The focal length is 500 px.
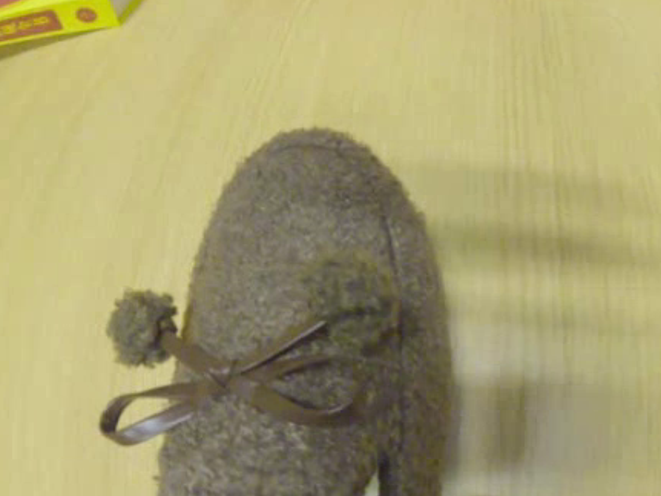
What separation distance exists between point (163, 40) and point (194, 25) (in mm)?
23

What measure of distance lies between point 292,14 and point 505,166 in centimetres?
18.6

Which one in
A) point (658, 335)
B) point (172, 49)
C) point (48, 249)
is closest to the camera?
point (658, 335)

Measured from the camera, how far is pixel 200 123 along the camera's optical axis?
0.836 feet

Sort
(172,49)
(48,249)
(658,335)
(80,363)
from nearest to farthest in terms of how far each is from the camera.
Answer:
(658,335)
(80,363)
(48,249)
(172,49)

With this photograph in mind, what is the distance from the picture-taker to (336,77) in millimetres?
252

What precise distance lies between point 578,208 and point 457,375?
0.097m

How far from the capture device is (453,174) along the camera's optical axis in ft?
0.684

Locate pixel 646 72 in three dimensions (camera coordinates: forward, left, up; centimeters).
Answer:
(22.0, -16.7, 12.1)

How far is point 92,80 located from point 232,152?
156mm

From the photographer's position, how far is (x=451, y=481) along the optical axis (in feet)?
0.500

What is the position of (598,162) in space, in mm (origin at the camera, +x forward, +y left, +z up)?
(199, -119, 49)

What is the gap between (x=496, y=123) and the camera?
218 millimetres

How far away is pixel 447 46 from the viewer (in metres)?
0.249

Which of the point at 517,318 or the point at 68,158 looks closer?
the point at 517,318

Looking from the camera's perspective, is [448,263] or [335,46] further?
[335,46]

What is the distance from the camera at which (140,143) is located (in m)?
0.258

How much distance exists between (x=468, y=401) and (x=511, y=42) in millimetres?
219

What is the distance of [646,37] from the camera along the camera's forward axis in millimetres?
232

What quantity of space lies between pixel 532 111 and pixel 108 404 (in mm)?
247

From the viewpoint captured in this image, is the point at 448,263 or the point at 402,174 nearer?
the point at 448,263

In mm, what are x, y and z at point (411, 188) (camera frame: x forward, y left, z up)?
(209, -34, 30)

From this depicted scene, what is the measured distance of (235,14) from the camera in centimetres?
29.6
